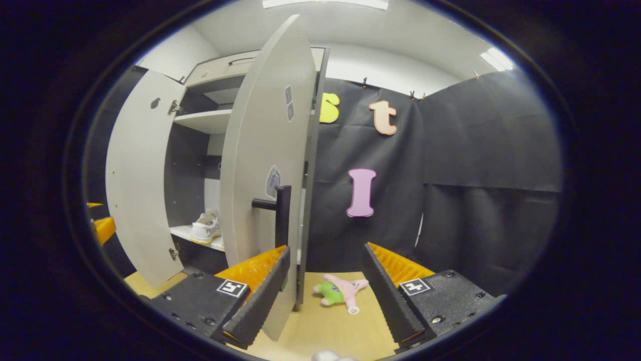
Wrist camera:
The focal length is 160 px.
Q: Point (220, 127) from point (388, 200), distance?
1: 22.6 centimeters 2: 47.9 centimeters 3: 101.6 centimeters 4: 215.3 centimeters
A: 3
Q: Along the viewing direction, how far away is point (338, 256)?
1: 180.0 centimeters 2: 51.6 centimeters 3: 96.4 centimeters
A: 3
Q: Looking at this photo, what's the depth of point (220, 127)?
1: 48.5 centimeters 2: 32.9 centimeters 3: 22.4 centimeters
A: 1
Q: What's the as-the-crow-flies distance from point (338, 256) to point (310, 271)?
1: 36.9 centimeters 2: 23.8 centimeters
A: 2
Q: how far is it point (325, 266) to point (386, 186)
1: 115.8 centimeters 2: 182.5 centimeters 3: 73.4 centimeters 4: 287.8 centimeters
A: 3
